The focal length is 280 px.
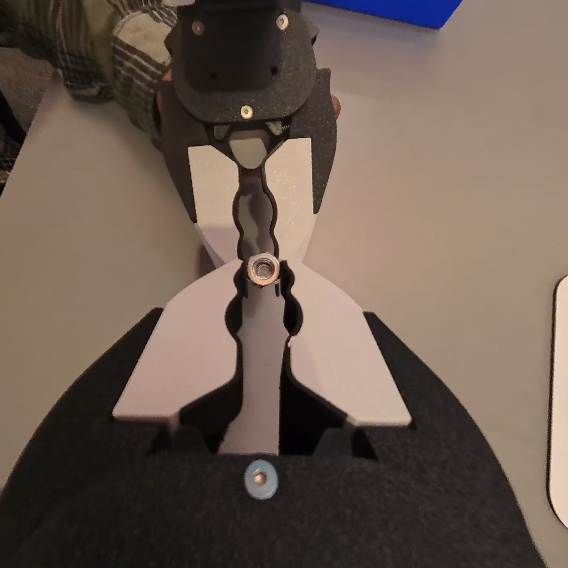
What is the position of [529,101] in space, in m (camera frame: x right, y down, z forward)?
(0.280, -0.210, 0.348)

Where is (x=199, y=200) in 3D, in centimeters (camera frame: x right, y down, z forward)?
(-4.9, -4.7, 15.7)

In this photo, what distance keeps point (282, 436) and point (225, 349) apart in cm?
18.3

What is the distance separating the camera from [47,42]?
223mm

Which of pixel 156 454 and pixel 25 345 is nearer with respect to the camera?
pixel 156 454

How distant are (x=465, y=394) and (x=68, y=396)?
0.30 m

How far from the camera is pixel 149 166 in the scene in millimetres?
256

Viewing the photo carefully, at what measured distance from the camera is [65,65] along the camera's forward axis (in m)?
0.22

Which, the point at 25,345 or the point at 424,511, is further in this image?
the point at 25,345

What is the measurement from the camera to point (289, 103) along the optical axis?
5.70 inches

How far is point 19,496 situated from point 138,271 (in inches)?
8.28

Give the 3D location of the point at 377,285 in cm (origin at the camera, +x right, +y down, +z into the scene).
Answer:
(8.5, 0.1, 27.0)

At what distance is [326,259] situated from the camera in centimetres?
26.7

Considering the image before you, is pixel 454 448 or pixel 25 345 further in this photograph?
pixel 25 345

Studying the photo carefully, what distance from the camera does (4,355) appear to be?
204 mm

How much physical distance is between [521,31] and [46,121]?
549 millimetres

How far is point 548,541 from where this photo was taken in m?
0.25

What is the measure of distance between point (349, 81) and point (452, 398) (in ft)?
1.14

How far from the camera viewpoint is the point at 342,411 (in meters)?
0.07

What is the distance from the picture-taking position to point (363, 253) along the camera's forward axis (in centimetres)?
27.4
